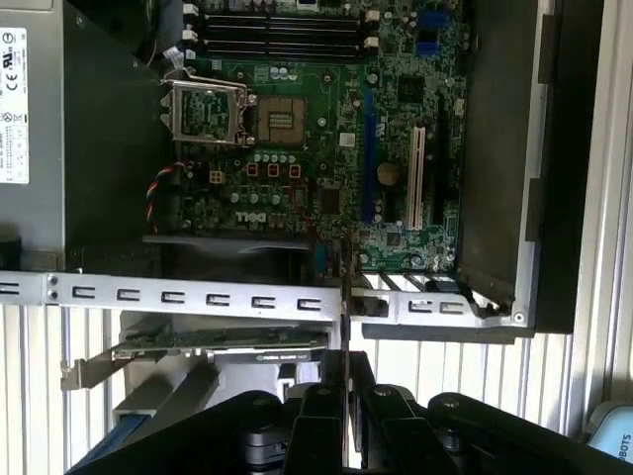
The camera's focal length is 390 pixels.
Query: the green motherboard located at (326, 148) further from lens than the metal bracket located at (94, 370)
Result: yes
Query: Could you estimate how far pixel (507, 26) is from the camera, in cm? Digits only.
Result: 25.4
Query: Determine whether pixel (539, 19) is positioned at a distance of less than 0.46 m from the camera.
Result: yes
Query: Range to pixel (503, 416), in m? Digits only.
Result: 0.101
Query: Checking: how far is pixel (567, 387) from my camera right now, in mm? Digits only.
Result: 368
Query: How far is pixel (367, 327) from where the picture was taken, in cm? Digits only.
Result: 22.1
